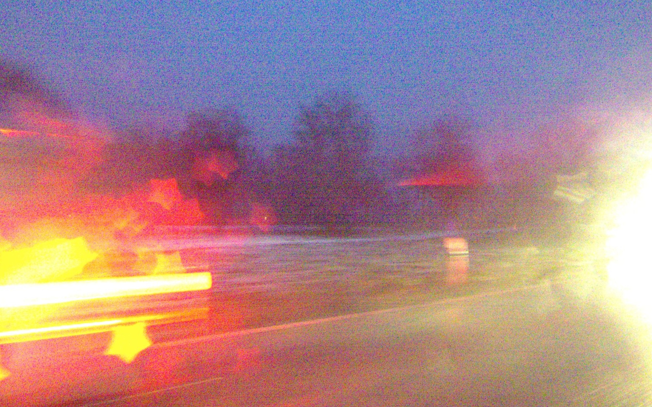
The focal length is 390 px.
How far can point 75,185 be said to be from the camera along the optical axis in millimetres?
1967

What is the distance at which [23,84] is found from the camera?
5.79 feet

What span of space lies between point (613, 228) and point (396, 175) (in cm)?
1723

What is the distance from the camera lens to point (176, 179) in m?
2.26

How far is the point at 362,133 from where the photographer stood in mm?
23940

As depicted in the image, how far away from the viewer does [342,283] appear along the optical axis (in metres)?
8.06

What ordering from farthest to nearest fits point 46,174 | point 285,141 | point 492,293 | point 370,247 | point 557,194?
point 557,194
point 285,141
point 370,247
point 492,293
point 46,174

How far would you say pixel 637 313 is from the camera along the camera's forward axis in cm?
639

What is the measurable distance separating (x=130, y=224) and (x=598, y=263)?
12866mm

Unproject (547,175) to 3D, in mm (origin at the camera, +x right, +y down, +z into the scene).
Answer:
(25857, -3158, 46722)

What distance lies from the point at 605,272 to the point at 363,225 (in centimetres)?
1897

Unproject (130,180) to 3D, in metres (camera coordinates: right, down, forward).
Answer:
(-1.09, -0.12, 2.13)

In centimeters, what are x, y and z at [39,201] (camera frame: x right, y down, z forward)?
(-139, -1, 184)

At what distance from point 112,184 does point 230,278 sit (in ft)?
2.72

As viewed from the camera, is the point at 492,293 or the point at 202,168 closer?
the point at 202,168

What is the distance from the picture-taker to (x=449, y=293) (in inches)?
293

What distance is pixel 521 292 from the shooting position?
789 cm

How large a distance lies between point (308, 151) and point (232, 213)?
22.3 m

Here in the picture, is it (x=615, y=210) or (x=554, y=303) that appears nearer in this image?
(x=554, y=303)

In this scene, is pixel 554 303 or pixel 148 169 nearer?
pixel 148 169

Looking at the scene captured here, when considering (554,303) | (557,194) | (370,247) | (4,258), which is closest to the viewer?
(4,258)

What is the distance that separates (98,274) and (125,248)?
0.59 ft

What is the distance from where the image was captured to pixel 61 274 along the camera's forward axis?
1.85 metres
